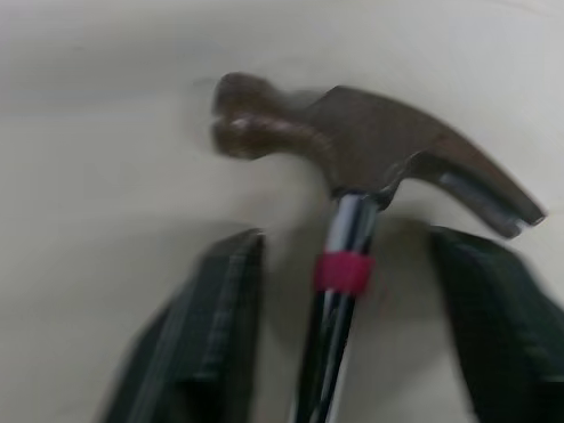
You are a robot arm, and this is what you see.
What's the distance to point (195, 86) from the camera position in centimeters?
~11.3 centimetres
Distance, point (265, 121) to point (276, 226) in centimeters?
~2.5 centimetres
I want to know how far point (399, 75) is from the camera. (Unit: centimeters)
~11.0 centimetres
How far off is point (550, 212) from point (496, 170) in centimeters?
~1.5 centimetres
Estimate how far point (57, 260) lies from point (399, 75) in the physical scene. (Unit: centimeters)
~9.2 centimetres
